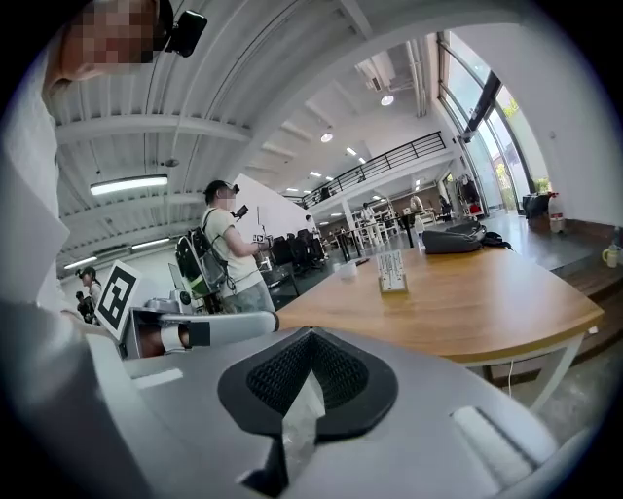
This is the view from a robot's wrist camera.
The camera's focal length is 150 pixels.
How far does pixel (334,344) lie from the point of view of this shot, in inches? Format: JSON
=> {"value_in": 3.1}
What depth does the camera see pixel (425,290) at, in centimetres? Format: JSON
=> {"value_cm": 40.1}
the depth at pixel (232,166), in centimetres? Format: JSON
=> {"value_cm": 209.2}
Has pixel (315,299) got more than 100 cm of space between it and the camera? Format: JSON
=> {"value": false}
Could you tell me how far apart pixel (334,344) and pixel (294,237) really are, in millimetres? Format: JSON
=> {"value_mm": 3808}
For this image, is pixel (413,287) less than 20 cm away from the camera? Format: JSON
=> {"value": false}
